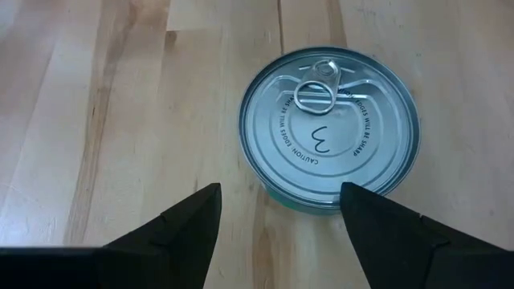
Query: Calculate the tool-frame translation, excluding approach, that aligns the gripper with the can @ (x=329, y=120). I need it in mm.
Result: right: 25 and up: 23
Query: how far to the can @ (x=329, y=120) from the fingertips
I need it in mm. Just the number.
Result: 45
